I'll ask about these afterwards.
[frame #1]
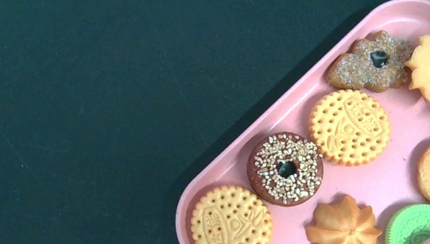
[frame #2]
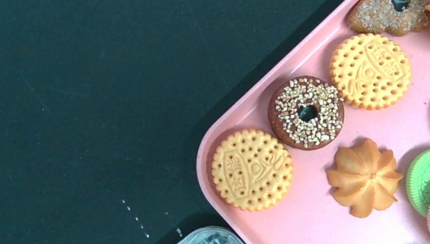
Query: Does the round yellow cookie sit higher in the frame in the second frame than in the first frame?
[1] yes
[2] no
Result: [1] yes
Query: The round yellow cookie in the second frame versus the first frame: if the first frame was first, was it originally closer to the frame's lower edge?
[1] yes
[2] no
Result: [1] yes
